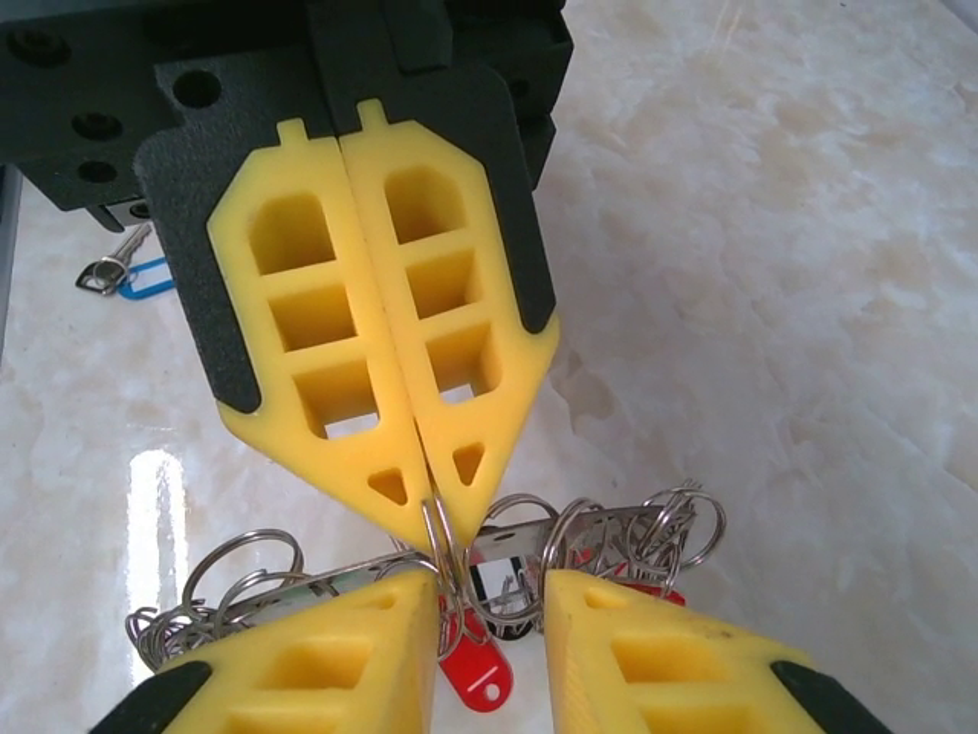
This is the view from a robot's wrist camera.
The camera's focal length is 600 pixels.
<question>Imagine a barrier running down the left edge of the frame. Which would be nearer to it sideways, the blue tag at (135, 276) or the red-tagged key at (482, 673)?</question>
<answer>The blue tag.</answer>
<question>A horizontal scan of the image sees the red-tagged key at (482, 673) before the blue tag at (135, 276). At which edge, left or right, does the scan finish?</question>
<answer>Left.</answer>
